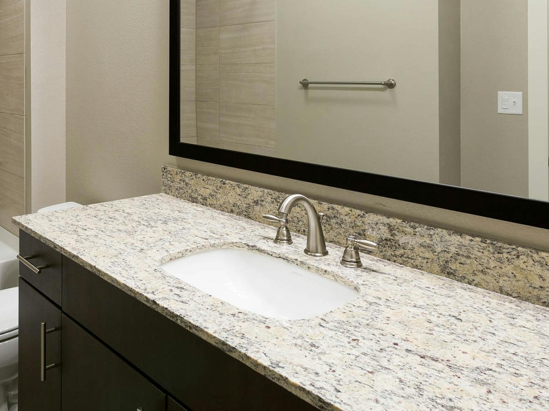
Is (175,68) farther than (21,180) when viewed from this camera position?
No

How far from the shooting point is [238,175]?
5.51 feet

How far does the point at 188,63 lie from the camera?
1.80 metres

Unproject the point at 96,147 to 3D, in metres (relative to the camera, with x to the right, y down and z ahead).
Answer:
(-0.70, -0.23, 2.26)

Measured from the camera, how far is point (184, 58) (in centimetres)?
181

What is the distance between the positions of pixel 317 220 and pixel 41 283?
695mm

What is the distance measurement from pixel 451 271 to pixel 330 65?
21.5 inches

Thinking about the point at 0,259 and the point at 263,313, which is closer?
the point at 263,313

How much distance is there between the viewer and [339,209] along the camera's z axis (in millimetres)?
1378

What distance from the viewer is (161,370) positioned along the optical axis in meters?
1.02

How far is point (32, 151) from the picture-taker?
2.33m

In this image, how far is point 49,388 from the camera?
1396 millimetres

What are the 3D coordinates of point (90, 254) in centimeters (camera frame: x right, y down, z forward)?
(-40, 11, 123)

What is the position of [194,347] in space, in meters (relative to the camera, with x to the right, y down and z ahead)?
(-0.13, 0.23, 0.94)

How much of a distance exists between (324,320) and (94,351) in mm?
532

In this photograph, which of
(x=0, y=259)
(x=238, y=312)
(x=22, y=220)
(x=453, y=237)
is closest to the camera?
(x=238, y=312)

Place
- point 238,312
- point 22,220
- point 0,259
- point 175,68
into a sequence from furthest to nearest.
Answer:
point 0,259, point 175,68, point 22,220, point 238,312

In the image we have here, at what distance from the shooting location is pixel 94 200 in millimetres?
2297

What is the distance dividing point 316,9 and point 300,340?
0.86 metres

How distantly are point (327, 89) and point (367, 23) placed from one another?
0.17m

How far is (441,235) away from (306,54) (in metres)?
0.56

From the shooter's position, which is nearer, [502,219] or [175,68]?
[502,219]

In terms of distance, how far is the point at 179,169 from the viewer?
1.88 metres
